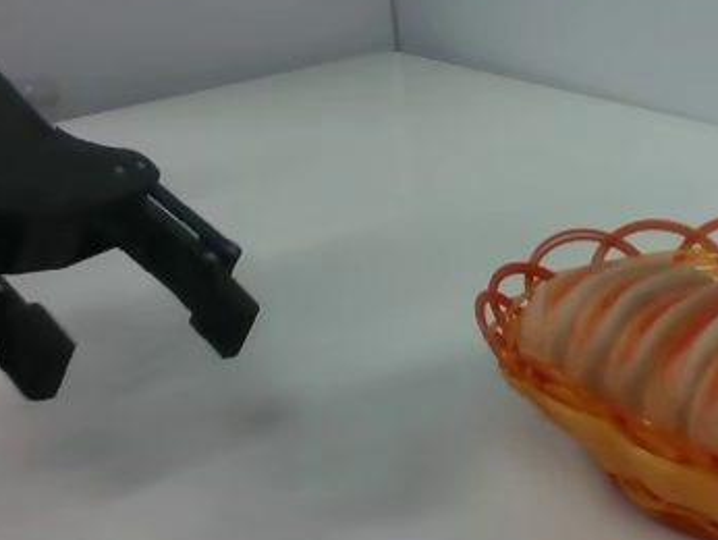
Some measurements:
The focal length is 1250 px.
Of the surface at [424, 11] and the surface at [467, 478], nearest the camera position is the surface at [467, 478].
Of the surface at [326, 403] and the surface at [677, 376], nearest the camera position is the surface at [677, 376].
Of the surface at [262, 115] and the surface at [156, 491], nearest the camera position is the surface at [156, 491].
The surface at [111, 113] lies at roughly 93.3 centimeters from the camera.
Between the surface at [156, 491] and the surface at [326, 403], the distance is 7.1 centimeters.
